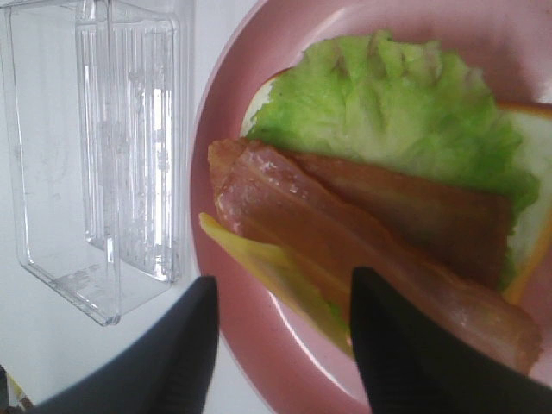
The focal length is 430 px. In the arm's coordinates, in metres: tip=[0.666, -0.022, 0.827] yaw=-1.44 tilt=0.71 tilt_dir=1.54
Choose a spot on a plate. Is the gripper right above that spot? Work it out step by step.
Plate: pixel (503, 36)
Going straight down, the gripper lands at: (358, 253)
Gap right in the picture ≈ 0.030 m
Gap up in the picture ≈ 0.074 m
Picture right, in the arm's axes = (cos(yaw), sin(yaw)) = (cos(-1.44), sin(-1.44)) = (0.130, -0.991)
Picture up, in the arm's axes = (-sin(yaw), cos(yaw)) = (0.991, 0.130)
Move = gap right × picture right + gap up × picture up = 0.030 × (0.130, -0.991) + 0.074 × (0.991, 0.130) = (0.077, -0.020) m
New position = tip + move = (0.666, -0.022) + (0.077, -0.020) = (0.743, -0.042) m
Length of the move = √(0.077² + (-0.020)²) = 0.080 m
Lined up (within 0.02 m)? 0.080 ≥ 0.02, so no
